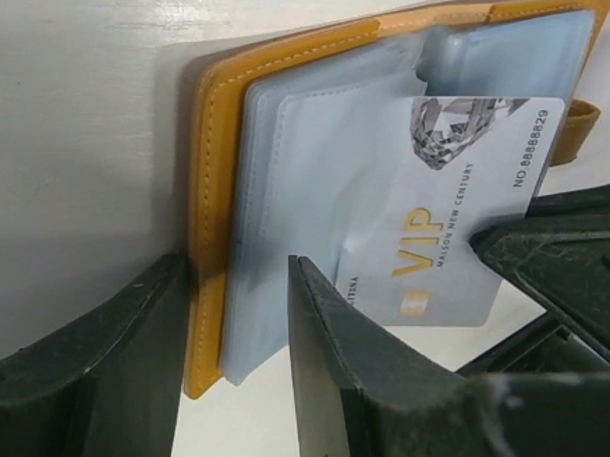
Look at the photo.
The pale credit card is staying where it is; to get the card holder seen at x=229, y=78 there, must it go farther from the camera or closer to it? Format: JSON
=> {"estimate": "farther"}
Ignoring left and right, is the pale credit card up or down from the card holder seen at x=229, y=78 in the picture? Format: JSON
=> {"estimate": "down"}
Hey, is the pale credit card off to the right of your fingertips? Format: JSON
=> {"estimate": true}
